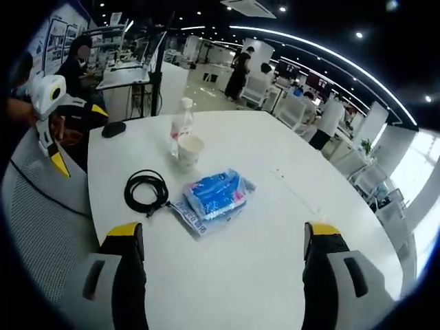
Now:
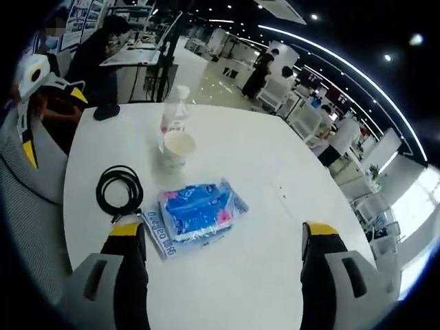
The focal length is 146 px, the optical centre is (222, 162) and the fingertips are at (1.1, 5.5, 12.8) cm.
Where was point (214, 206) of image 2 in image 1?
[229, 188]
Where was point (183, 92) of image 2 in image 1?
[188, 102]
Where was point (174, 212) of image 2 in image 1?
[200, 197]
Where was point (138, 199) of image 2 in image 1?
[165, 195]
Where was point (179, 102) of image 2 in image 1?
[185, 111]
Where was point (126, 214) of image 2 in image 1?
[158, 208]
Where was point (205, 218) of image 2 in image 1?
[224, 199]
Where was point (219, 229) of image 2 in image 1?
[236, 206]
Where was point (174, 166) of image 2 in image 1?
[189, 164]
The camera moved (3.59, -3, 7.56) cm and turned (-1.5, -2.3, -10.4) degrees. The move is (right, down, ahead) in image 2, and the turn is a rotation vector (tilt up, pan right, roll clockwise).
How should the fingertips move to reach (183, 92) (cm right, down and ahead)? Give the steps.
Match in image 1: (188, 102)
Lens distortion: too large to triangulate
Depth ~ 26.7 cm
Right of the camera ~ -8.0 cm
Down from the camera ~ -14.4 cm
Offset = (right, down, depth) - fingertips = (-8.0, -14.4, 26.7) - (1.1, 5.5, 12.8) = (-9.1, -19.9, 13.9) cm
Between the fingers? no
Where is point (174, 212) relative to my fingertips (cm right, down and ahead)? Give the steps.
Match in image 1: (200, 197)
Lens distortion: too large to triangulate
Depth ~ 22.9 cm
Right of the camera ~ -8.1 cm
Down from the camera ~ 8.5 cm
Offset = (right, down, depth) - fingertips = (-8.1, 8.5, 22.9) - (1.1, 5.5, 12.8) = (-9.2, 3.0, 10.1) cm
Between the fingers? no
